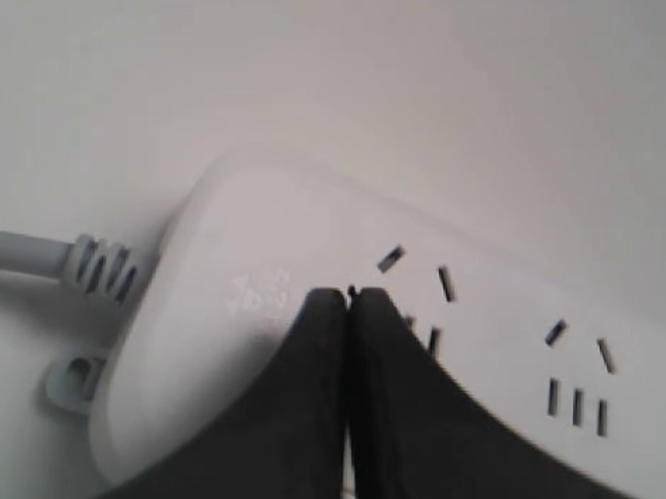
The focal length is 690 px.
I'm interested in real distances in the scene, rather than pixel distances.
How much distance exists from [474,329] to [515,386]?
0.049ft

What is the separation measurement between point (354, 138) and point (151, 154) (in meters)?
0.06

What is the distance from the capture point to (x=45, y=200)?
15.2 cm

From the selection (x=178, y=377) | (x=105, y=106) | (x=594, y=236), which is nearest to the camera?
(x=178, y=377)

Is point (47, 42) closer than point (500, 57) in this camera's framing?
Yes

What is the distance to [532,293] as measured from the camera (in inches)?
6.49

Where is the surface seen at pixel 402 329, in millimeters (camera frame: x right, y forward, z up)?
(10, 102, -11)

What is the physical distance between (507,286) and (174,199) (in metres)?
0.08

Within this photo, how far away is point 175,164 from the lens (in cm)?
16.8

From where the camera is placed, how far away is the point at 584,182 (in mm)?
227

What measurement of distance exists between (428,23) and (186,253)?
135 mm

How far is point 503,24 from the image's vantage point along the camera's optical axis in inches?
9.53

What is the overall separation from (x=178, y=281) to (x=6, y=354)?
39mm

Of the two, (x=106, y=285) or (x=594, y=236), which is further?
(x=594, y=236)

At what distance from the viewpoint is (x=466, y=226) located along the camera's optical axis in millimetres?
199

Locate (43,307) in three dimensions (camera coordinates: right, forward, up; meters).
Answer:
(-0.059, 0.144, -0.012)

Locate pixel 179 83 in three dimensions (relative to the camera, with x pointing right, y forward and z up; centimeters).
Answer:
(-4.0, 17.7, 4.3)

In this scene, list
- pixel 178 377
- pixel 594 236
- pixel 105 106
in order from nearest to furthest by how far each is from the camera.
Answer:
1. pixel 178 377
2. pixel 105 106
3. pixel 594 236

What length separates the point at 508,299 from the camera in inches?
6.36

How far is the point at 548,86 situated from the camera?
0.24m

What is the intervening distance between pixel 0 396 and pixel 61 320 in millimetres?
17

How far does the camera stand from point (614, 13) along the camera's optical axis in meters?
0.27

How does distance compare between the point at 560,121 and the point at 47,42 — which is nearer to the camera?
the point at 47,42
